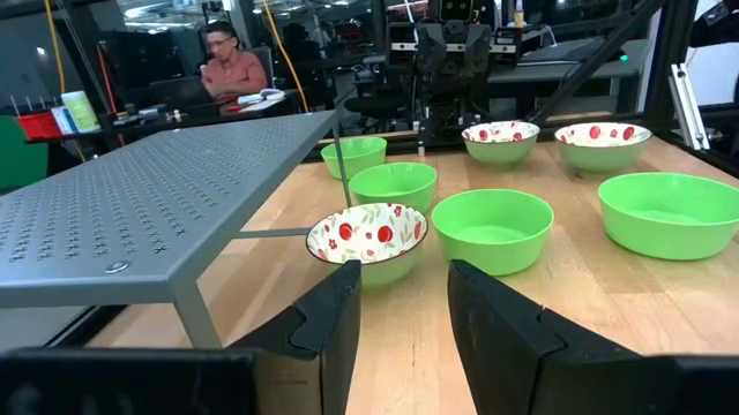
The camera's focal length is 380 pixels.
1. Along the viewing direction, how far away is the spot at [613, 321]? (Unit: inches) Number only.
11.6
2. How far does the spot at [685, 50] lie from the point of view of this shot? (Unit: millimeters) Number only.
606
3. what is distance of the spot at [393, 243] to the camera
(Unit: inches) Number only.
16.3
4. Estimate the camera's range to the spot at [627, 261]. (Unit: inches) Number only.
14.1
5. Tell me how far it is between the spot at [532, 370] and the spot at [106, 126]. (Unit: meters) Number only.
2.192
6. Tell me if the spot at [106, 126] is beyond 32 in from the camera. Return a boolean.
True
